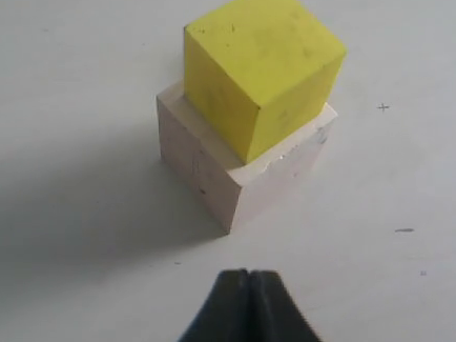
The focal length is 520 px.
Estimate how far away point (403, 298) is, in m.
0.349
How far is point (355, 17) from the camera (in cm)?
46.1
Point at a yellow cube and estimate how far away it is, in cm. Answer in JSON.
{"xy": [263, 62], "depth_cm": 24.9}
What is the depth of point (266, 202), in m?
0.355
